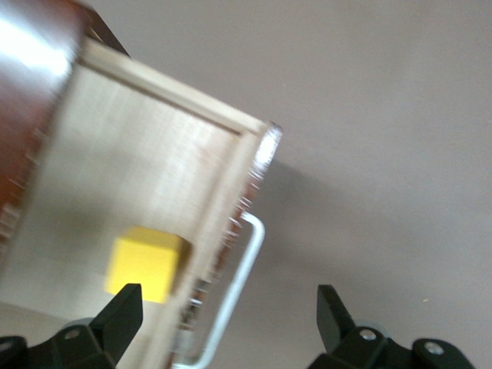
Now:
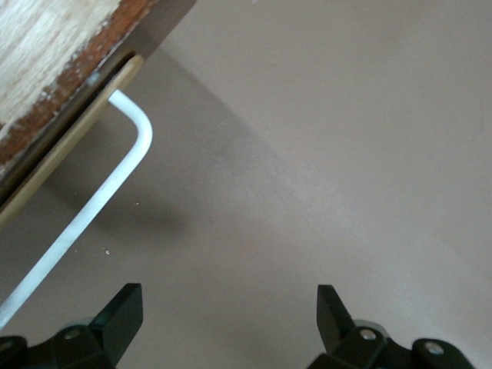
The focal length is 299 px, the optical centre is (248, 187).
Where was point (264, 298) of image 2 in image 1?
[346, 290]
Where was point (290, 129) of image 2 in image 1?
[334, 165]
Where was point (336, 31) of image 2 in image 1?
[350, 82]
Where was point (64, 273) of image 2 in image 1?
[211, 302]
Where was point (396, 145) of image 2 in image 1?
[422, 149]
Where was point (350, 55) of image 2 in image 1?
[365, 95]
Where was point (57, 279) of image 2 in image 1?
[208, 306]
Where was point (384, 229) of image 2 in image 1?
[429, 216]
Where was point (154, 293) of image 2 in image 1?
[268, 302]
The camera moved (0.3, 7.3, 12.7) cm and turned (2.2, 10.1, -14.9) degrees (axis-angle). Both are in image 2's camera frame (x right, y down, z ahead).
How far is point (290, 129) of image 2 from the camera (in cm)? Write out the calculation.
Match in image 1: (334, 165)
Lens distortion: small
With the camera's turn undone = (334, 165) rotated by (-2.2, -10.1, 14.9) degrees = (281, 192)
Shift in y = 192 - 129 = 63 px
Pixels from centre = 192 - 187 = 5 px
Depth = (focal length * move down - pixels from centre * move ahead) / shift = (299 * 7.3 - 5 * 12.7) / 63 = (2182.7 - 63.5) / 63 = 2119.2 / 63 = 33.6 cm
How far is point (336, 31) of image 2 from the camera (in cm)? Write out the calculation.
Match in image 1: (350, 82)
Lens distortion: small
With the camera's turn undone = (350, 82) rotated by (-2.2, -10.1, 14.9) degrees = (314, 121)
Shift in y = 121 - 31 = 90 px
Pixels from centre = 121 - 187 = -66 px
Depth = (focal length * move down - pixels from centre * move ahead) / shift = (299 * 7.3 - (-66) * 12.7) / 90 = (2182.7 - (-838.2)) / 90 = 3020.9 / 90 = 33.6 cm
